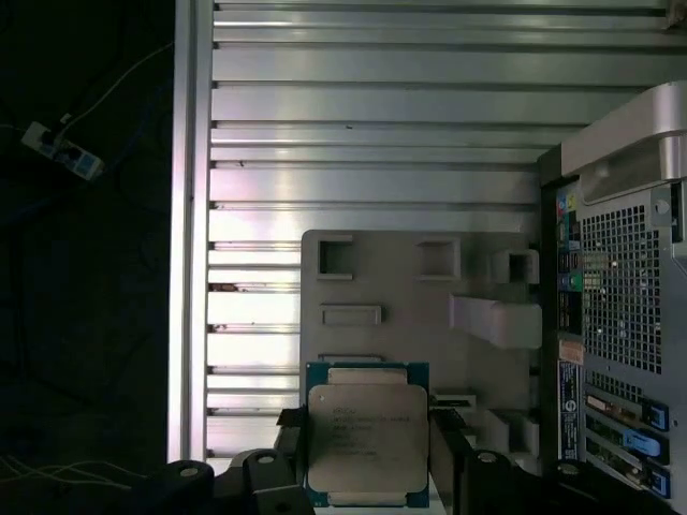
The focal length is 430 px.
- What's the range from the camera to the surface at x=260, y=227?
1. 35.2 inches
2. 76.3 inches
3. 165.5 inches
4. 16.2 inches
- 4. 16.2 inches
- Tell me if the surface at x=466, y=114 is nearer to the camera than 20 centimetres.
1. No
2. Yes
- 1. No
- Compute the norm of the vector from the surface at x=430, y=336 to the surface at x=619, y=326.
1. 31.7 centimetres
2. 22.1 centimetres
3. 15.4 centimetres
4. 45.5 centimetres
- 3. 15.4 centimetres
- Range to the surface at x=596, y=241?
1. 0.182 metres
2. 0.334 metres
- 2. 0.334 metres
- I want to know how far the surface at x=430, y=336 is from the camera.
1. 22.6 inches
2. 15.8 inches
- 2. 15.8 inches
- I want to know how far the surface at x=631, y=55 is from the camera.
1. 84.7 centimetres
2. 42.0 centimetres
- 2. 42.0 centimetres
